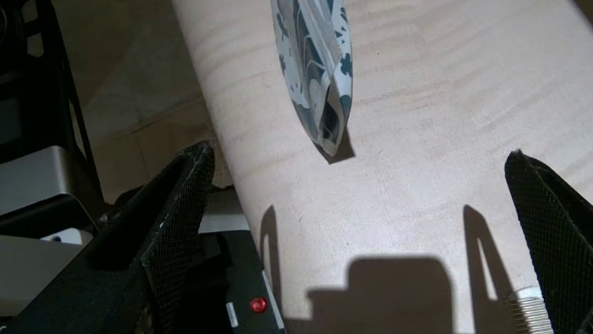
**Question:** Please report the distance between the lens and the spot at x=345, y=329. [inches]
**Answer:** Approximately 7.3in

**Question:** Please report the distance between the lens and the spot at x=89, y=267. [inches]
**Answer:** Approximately 3.0in

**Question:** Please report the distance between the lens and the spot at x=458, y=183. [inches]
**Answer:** Approximately 7.6in

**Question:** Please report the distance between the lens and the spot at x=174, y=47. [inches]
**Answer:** Approximately 48.2in

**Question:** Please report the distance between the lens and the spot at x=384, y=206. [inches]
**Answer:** Approximately 7.8in

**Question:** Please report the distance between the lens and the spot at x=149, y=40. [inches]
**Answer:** Approximately 49.5in

